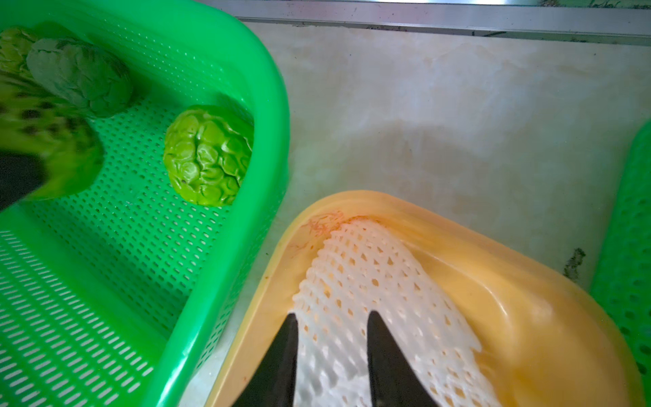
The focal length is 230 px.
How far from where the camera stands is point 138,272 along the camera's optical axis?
22.1 centimetres

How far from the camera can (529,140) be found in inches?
6.46

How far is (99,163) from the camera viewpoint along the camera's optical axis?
24.2cm

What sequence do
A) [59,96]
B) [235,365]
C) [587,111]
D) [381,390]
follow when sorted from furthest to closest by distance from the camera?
[59,96] > [587,111] > [235,365] > [381,390]

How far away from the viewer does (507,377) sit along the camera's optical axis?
0.132 m

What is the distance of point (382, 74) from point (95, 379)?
12.40 inches

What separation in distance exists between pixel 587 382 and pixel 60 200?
1.460 ft

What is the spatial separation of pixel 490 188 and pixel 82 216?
392 mm

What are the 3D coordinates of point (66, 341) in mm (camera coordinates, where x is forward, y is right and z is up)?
(183, -210, -106)

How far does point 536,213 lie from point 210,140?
0.737 feet

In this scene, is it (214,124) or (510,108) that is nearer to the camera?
(214,124)

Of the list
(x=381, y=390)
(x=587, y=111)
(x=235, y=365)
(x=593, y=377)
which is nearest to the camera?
(x=381, y=390)

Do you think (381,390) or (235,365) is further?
(235,365)

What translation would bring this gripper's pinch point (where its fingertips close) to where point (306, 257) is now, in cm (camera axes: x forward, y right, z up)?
(5.0, -1.4, 1.6)

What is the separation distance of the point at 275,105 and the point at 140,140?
220 mm

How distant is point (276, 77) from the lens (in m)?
0.106

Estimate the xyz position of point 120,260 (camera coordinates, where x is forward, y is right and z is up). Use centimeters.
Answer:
(22.8, -20.8, -5.7)

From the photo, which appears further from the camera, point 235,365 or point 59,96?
point 59,96

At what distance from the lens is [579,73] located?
0.162 m

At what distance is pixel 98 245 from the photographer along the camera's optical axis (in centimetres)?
23.7

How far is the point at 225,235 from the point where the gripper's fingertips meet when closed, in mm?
59

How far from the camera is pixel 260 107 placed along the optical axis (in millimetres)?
105

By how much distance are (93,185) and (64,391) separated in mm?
177

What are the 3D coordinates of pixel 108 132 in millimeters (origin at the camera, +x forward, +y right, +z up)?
(249, -240, 69)

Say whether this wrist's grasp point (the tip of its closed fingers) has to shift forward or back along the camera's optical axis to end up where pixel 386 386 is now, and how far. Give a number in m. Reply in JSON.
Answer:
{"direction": "back", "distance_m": 0.028}

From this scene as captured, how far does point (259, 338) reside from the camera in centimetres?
13.7

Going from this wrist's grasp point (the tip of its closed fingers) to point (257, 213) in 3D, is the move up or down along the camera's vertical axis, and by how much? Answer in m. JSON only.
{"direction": "up", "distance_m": 0.045}
